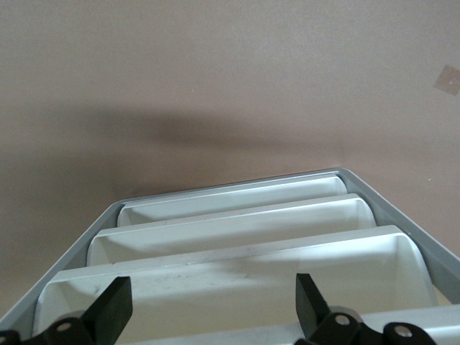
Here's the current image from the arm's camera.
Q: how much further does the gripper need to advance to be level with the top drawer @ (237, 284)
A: 24 mm
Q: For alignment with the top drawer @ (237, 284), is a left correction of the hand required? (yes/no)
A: no
